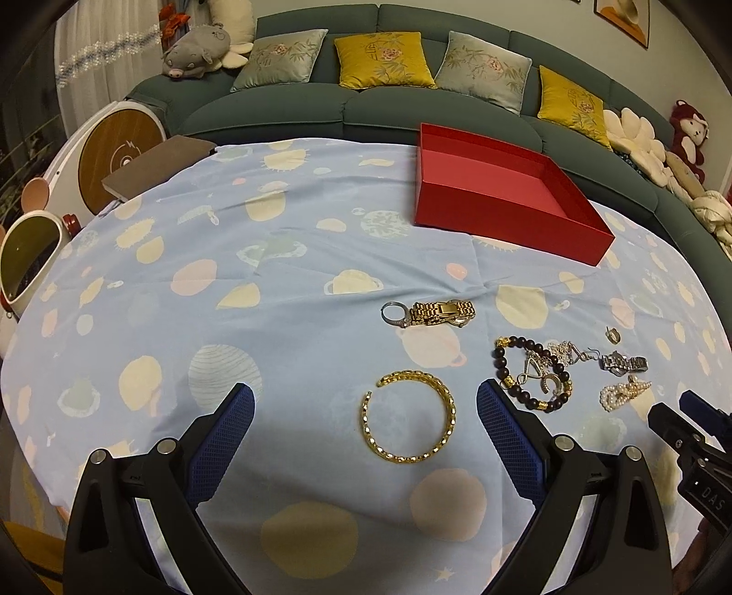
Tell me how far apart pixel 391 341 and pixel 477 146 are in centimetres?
38.7

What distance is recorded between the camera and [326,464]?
0.138 meters

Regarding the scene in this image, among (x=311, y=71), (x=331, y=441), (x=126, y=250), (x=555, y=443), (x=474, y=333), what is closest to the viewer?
(x=555, y=443)

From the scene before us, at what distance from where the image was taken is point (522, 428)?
2.96 inches

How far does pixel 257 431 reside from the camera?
0.478 feet

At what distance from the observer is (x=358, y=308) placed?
0.670 feet

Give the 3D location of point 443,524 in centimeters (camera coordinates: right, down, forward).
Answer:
(4.1, 11.7, 11.7)

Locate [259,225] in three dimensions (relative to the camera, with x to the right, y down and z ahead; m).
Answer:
(-0.109, -0.083, 0.264)

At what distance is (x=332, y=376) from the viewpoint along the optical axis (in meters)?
0.172

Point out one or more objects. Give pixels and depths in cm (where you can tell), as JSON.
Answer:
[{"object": "gold watch band", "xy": [441, 311]}, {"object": "gold open bangle", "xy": [441, 402]}, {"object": "blue patterned cloth", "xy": [298, 256], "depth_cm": 23.6}, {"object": "brown notebook", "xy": [155, 164], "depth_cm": 35.3}, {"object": "wooden disc", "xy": [118, 151]}, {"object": "silver ring", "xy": [393, 314]}]

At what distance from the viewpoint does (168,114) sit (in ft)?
2.465

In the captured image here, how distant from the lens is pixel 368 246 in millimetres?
250

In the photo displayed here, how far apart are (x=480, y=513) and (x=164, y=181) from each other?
55.2 cm

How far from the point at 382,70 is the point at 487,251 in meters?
1.132

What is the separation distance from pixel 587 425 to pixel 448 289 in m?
0.158

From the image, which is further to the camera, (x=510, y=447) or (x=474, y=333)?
(x=474, y=333)

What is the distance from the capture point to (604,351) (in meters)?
0.188

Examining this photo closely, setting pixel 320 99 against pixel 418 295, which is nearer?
pixel 418 295
